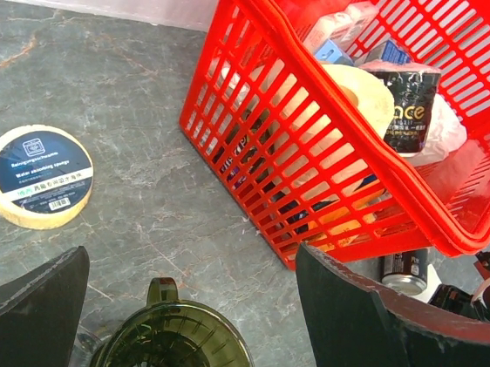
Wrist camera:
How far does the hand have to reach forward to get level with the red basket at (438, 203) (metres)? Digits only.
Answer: 0.097
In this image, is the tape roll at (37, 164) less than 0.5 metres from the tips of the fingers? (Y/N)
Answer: Y
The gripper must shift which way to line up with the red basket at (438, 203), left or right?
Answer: right
